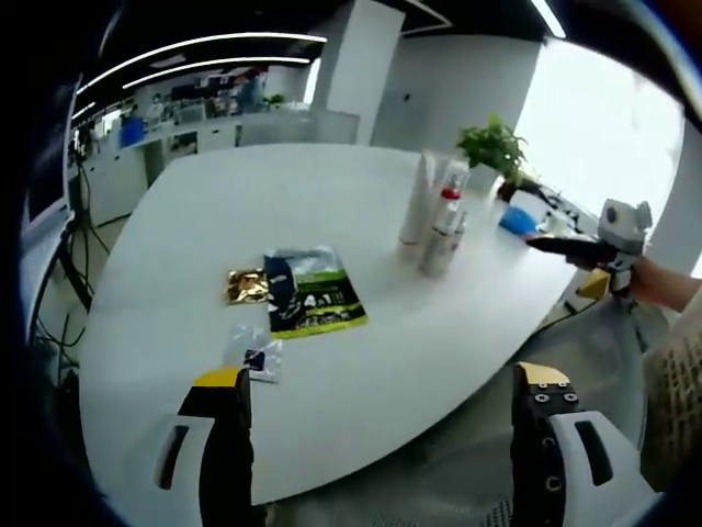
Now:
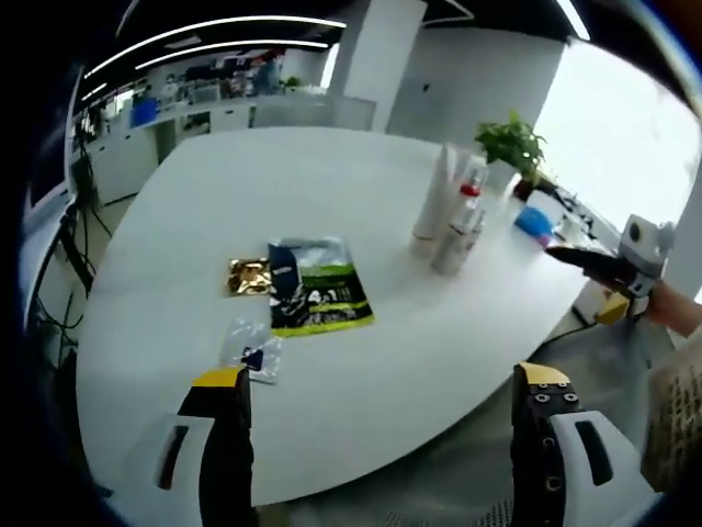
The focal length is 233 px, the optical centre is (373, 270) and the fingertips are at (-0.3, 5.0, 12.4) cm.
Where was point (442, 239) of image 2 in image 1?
[427, 242]
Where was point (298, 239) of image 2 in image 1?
[292, 250]
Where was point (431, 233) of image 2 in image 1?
[416, 237]
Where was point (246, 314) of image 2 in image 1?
[246, 320]
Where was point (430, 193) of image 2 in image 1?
[412, 200]
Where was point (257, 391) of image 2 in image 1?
[257, 390]
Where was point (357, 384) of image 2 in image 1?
[354, 380]
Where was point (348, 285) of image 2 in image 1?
[341, 289]
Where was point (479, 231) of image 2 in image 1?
[462, 231]
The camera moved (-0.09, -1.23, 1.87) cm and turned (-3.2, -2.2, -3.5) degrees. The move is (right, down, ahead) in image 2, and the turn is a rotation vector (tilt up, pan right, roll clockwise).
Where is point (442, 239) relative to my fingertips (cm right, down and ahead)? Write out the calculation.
Match in image 1: (427, 242)
Lens distortion: small
Without the rotation = (427, 242) rotated by (3.2, 2.2, 3.5) degrees = (439, 232)
Shift in y = 232 − 239 = -7 px, too small to triangulate
Estimated depth ≈ 32.6 cm
Right of the camera ≈ 10.0 cm
Down from the camera ≈ -4.4 cm
From the fingertips = (right, down, depth) − fingertips = (10.0, -4.4, 32.6) − (-0.3, 5.0, 12.4) = (10.3, -9.4, 20.2) cm
Between the fingers? no
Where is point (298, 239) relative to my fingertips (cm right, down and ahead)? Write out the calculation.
Match in image 1: (292, 250)
Lens distortion: small
Without the rotation = (292, 250) rotated by (3.2, 2.2, 3.5) degrees = (303, 233)
Shift in y = 233 − 239 = -6 px, too small to triangulate
Estimated depth ≈ 33.3 cm
Right of the camera ≈ -11.2 cm
Down from the camera ≈ -4.5 cm
From the fingertips = (right, down, depth) − fingertips = (-11.2, -4.5, 33.3) − (-0.3, 5.0, 12.4) = (-10.9, -9.5, 20.9) cm
Between the fingers? no
